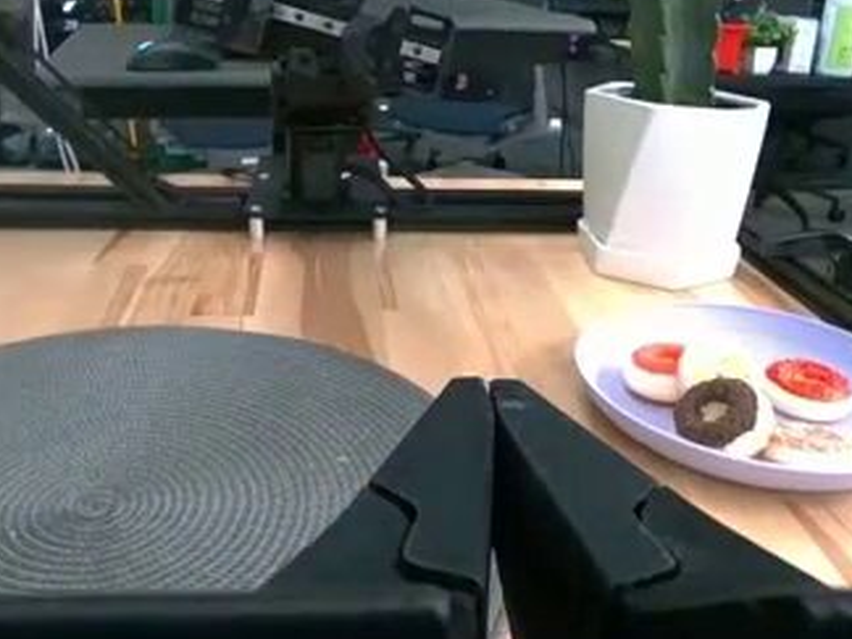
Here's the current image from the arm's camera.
the chocolate-iced sprinkled donut grasp width (cm) = 3.8
